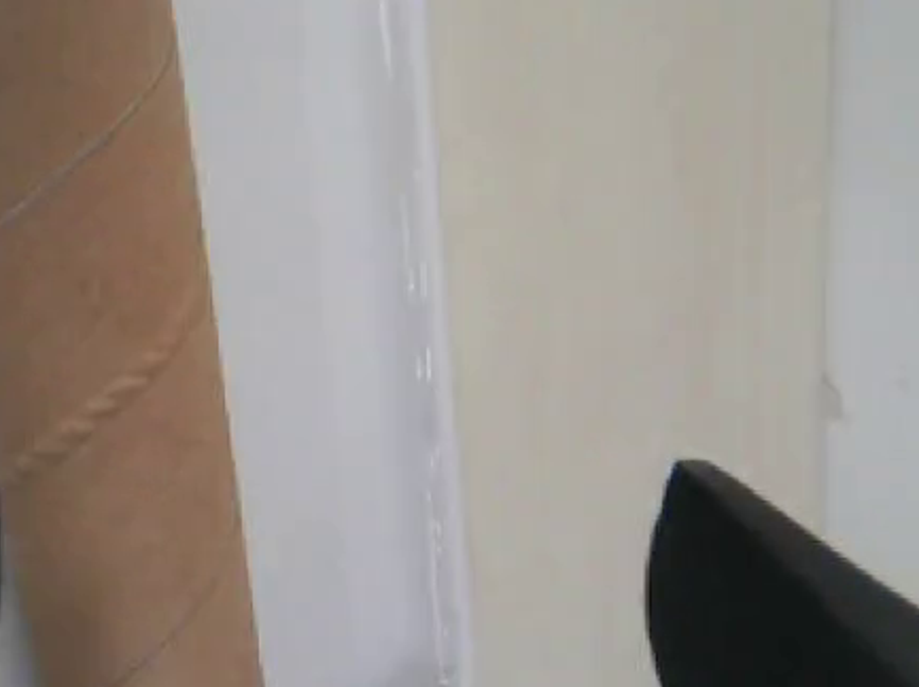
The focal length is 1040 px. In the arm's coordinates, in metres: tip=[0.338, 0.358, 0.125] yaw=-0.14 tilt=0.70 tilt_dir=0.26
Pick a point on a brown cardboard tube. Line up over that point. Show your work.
Brown cardboard tube: at (73, 257)
Where the gripper would land: (29, 383)
Gap right in the picture ≈ 0.006 m
Gap up in the picture ≈ 0.023 m
Picture right, in the arm's axes = (cos(yaw), sin(yaw)) = (cos(-0.14), sin(-0.14)) = (0.990, -0.140)
Picture up, in the arm's axes = (-sin(yaw), cos(yaw)) = (0.140, 0.990)
Move = gap right * picture right + gap up * picture up = 0.006 * (0.990, -0.140) + 0.023 * (0.140, 0.990) = (0.009, 0.022) m
New position = tip + move = (0.338, 0.358) + (0.009, 0.022) = (0.347, 0.380) m
Length of the move = sqrt(0.009^2 + 0.022^2) = 0.024 m
Lined up to begin with (within 0.02 m)? 0.024 >= 0.02, so no
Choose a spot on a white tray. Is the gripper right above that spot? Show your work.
White tray: at (327, 213)
Where the gripper would land: (29, 383)
Gap right in the picture ≈ 0.100 m
Gap up in the picture ≈ 0.027 m
Picture right, in the arm's axes = (cos(yaw), sin(yaw)) = (cos(-0.14), sin(-0.14)) = (0.990, -0.140)
Picture up, in the arm's axes = (-sin(yaw), cos(yaw)) = (0.140, 0.990)
Move = gap right * picture right + gap up * picture up = 0.100 * (0.990, -0.140) + 0.027 * (0.140, 0.990) = (0.103, 0.013) m
New position = tip + move = (0.338, 0.358) + (0.103, 0.013) = (0.441, 0.371) m
Length of the move = sqrt(0.103^2 + 0.013^2) = 0.104 m
Lined up (within 0.02 m)? 0.104 >= 0.02, so no
